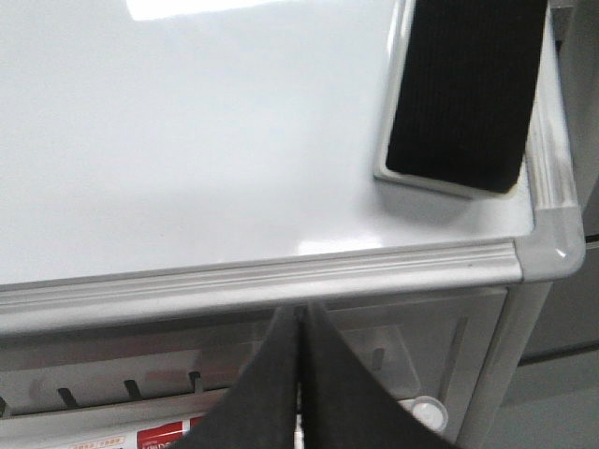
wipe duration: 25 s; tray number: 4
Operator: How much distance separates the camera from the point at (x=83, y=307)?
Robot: 0.177 m
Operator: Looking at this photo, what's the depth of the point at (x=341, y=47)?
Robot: 0.200 m
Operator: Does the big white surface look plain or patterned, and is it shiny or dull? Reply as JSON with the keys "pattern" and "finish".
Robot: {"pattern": "plain", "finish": "shiny"}
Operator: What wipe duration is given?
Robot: 25 s
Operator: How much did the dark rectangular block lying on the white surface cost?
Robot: The photo can't tell me its price.
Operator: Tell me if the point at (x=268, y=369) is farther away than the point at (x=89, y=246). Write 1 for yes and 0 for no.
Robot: 0
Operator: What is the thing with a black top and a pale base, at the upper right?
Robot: Probably a board eraser
